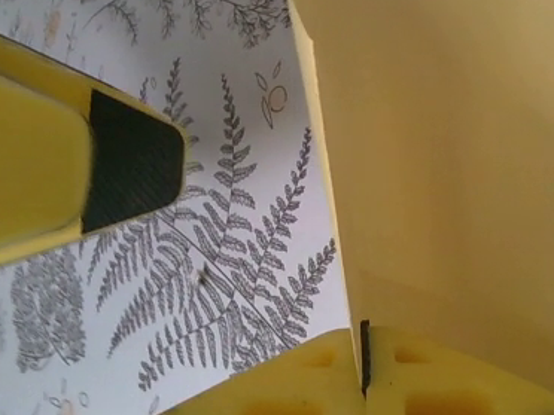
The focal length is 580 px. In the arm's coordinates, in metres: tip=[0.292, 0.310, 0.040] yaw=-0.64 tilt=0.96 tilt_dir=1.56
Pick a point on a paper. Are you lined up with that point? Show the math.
Paper: pixel (466, 198)
Going straight down, the gripper lands at: (434, 347)
Offset right in the image ≈ 0.007 m
Offset up in the image ≈ 0.028 m
Image right, in the arm's axes = (cos(yaw), sin(yaw)) = (cos(-0.64), sin(-0.64)) = (0.802, -0.597)
Image up, in the arm's axes = (-sin(yaw), cos(yaw)) = (0.597, 0.802)
Move = offset right × image right + offset up × image up = 0.007 × (0.802, -0.597) + 0.028 × (0.597, 0.802) = (0.022, 0.018) m
Target = tip + move = (0.292, 0.310) + (0.022, 0.018) = (0.314, 0.328) m
Length of the move = √(0.022² + 0.018²) = 0.028 m
Lined up (within 0.02 m)? 0.028 ≥ 0.02, so no
